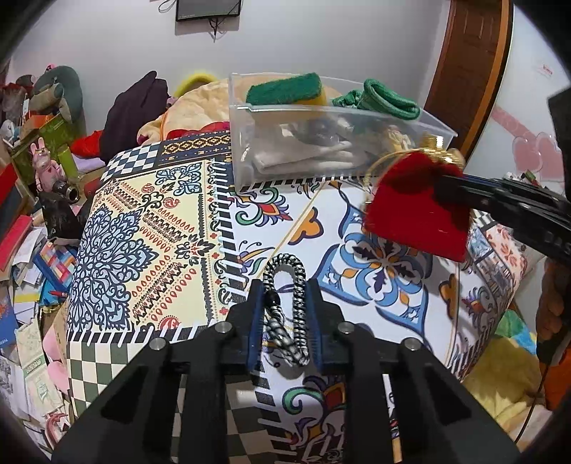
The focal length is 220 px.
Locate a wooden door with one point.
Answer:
(468,64)

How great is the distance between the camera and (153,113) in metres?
0.571

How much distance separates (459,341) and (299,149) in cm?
20.0

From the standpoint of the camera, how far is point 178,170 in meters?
0.204

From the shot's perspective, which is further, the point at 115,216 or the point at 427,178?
the point at 115,216

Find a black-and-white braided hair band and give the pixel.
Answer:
(285, 282)

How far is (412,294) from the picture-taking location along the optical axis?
0.134 metres

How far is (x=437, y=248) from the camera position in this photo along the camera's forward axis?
114 millimetres

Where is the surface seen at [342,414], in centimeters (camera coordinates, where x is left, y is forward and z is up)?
(-3.0, 8.3, -9.7)

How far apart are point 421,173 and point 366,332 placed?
0.113 m

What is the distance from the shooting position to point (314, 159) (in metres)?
0.186

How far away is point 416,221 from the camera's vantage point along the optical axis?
0.406 feet

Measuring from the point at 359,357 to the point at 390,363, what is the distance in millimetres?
15

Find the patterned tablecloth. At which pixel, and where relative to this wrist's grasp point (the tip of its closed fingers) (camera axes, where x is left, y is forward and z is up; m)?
(149, 214), offset (0.117, 0.032, 0.048)

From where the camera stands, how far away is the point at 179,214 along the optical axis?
165mm

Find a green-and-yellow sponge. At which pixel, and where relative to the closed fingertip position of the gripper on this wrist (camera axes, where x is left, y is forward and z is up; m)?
(285, 93), offset (0.000, 0.014, 0.139)

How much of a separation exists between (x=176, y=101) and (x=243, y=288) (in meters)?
0.818

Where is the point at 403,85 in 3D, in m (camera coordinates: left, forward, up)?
(-1.138, 1.563, 1.406)

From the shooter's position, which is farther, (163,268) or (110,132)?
(110,132)

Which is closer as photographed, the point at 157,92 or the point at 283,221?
the point at 283,221

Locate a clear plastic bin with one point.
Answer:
(321, 150)

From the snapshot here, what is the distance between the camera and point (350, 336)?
0.072 metres
